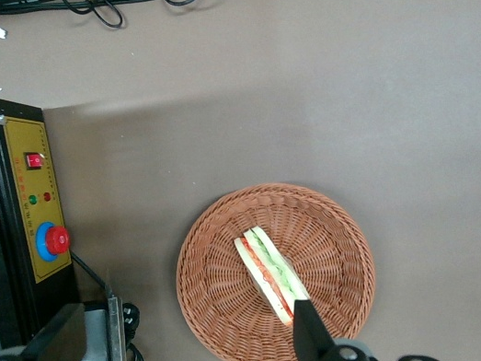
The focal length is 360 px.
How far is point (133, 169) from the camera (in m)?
0.58
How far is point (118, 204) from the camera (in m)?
0.58
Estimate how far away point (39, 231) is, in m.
0.50
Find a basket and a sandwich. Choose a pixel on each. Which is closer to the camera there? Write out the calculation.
Basket: at (219, 293), depth ≈ 57.6 cm
Sandwich: at (272, 274), depth ≈ 49.2 cm
Comparison: 49.2 < 57.6
Closer: sandwich
